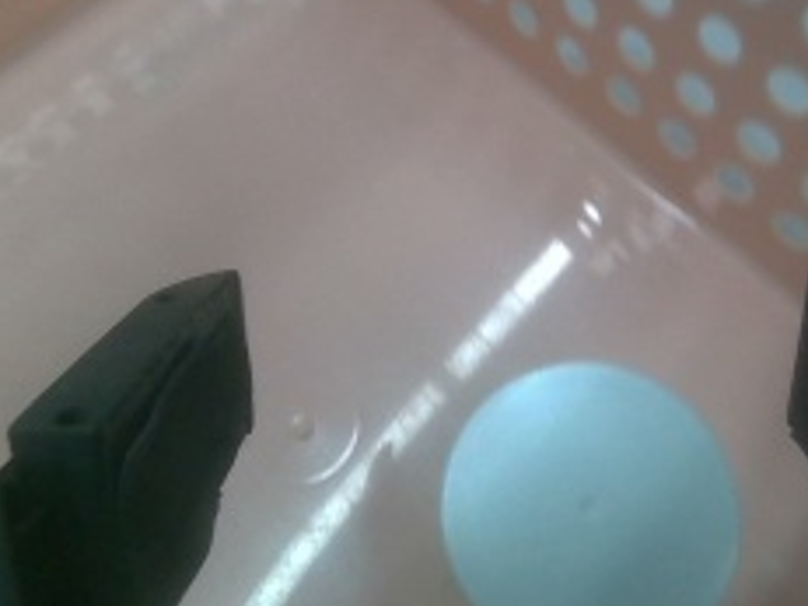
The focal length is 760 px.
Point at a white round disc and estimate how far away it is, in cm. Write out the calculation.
Pixel: (589, 516)
Edges: (442, 516), (739, 516)
Size in the image = 739 − 442 = 297 px
Physical size ≈ 4.0 cm
Depth = focal length × physical size ÷ size in the image = 760 × 4.0 ÷ 297 = 10.2 cm
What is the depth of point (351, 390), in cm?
16.8
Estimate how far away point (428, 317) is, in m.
0.172
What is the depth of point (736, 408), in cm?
16.0
